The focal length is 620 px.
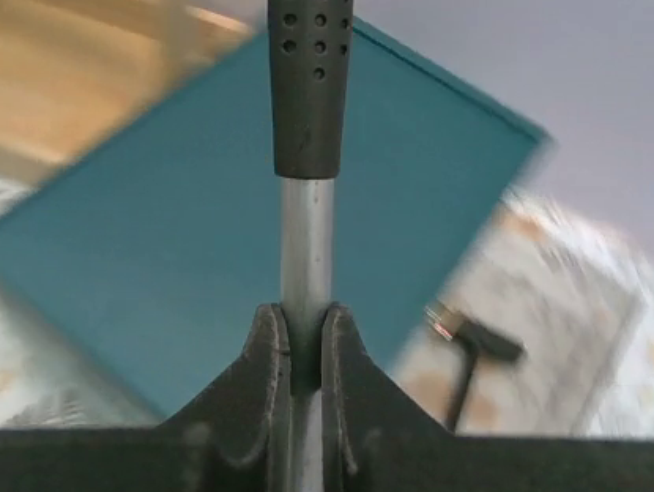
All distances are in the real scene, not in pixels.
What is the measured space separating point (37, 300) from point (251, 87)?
204mm

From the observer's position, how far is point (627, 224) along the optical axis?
0.623 metres

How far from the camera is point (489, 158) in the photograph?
0.438 metres

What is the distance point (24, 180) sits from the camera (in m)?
0.539

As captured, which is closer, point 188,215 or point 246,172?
point 188,215

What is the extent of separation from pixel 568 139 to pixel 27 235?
0.470 metres

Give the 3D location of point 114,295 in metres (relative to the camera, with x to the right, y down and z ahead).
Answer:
(-0.116, 0.027, 0.335)

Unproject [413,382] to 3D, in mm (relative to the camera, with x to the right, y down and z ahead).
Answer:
(71, 112, 511)

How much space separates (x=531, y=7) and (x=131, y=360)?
0.415m

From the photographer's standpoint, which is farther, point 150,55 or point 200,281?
point 150,55

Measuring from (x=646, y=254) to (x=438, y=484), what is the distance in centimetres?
67.5

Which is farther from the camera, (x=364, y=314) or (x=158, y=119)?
(x=158, y=119)

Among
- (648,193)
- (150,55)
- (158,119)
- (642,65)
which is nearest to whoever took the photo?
(158,119)

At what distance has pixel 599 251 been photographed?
0.618 m

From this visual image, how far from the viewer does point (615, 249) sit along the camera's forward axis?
24.56 inches

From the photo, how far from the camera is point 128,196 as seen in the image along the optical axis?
37.1cm

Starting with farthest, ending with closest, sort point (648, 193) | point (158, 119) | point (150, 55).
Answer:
1. point (150, 55)
2. point (648, 193)
3. point (158, 119)

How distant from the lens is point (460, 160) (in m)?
0.432

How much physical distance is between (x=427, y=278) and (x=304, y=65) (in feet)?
0.924

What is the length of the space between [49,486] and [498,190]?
16.43 inches

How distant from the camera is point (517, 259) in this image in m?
0.595

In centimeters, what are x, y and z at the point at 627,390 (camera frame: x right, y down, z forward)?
(26.2, 12.5, 54.1)

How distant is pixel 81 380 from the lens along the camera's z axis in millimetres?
466
